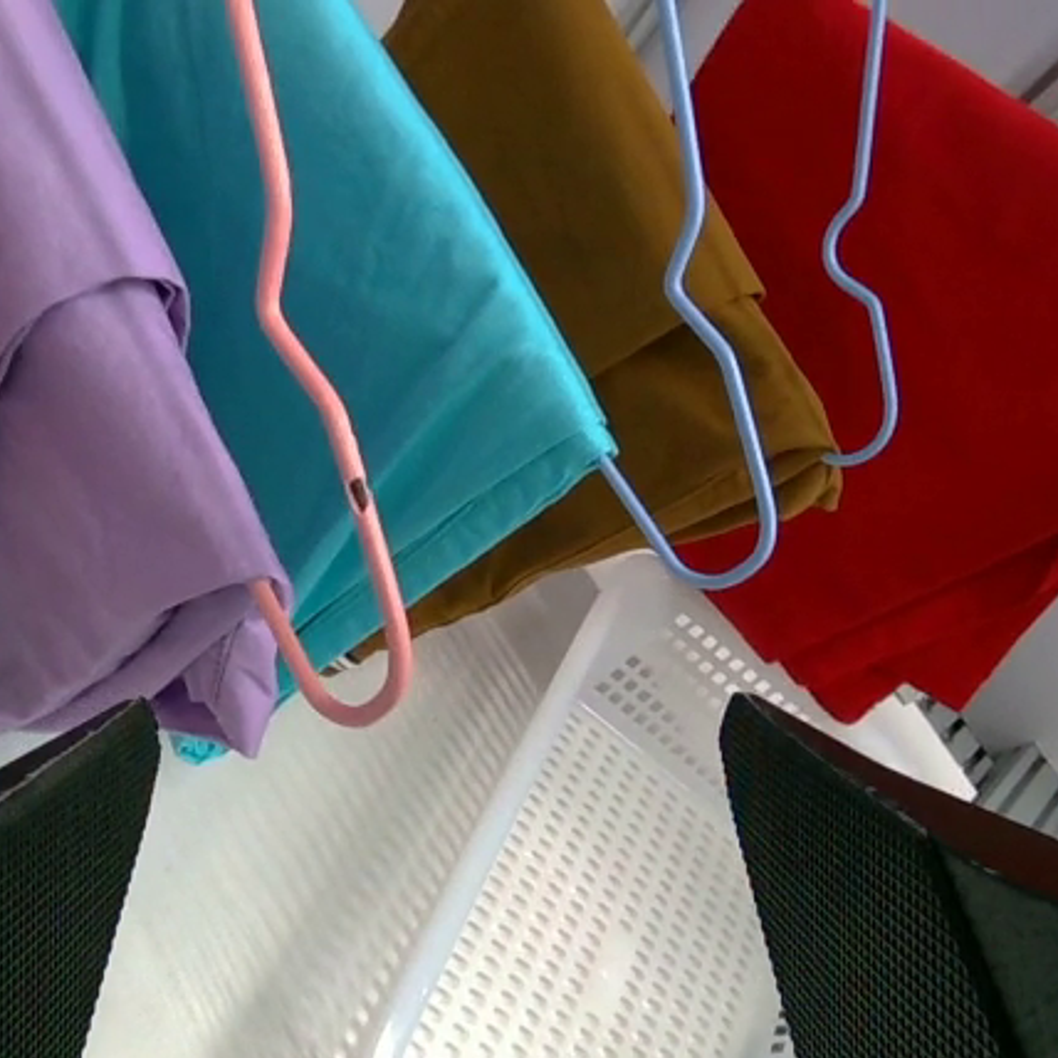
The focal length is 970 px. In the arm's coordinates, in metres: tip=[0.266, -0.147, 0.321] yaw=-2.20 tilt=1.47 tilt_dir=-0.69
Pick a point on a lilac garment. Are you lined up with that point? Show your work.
Lilac garment: at (55, 542)
Going straight down, the gripper lands at: (76, 1029)
Offset right in the image ≈ -0.058 m
Offset up in the image ≈ 0.071 m
Image right, in the arm's axes = (cos(yaw), sin(yaw)) = (cos(-2.20), sin(-2.20)) = (-0.589, -0.808)
Image up, in the arm's axes = (-sin(yaw), cos(yaw)) = (0.808, -0.589)
Move = offset right × image right + offset up × image up = -0.058 × (-0.589, -0.808) + 0.071 × (0.808, -0.589) = (0.092, 0.005) m
New position = tip + move = (0.266, -0.147) + (0.092, 0.005) = (0.358, -0.142) m
Length of the move = √(0.092² + 0.005²) = 0.092 m
Lined up (within 0.02 m)? 0.092 ≥ 0.02, so no
